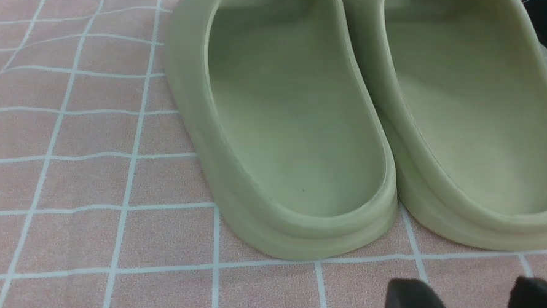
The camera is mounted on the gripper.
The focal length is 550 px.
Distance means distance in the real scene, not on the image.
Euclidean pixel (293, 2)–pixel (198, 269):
20.3 centimeters
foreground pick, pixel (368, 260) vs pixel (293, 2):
pixel (368, 260)
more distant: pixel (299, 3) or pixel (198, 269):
pixel (299, 3)
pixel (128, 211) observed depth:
28.6 centimeters
